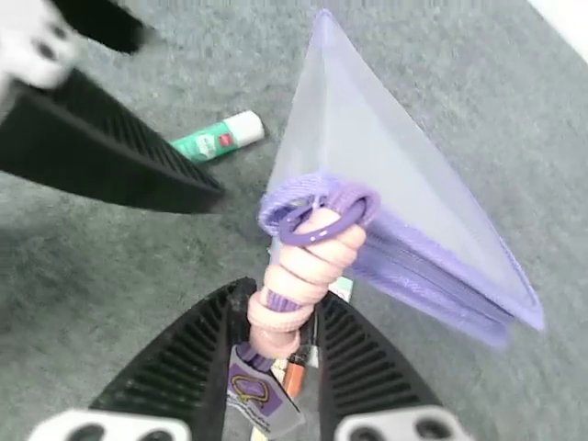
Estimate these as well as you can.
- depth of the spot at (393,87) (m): 0.347
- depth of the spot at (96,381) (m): 0.240
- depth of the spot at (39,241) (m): 0.254
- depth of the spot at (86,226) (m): 0.263
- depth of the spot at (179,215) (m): 0.277
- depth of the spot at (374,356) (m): 0.097
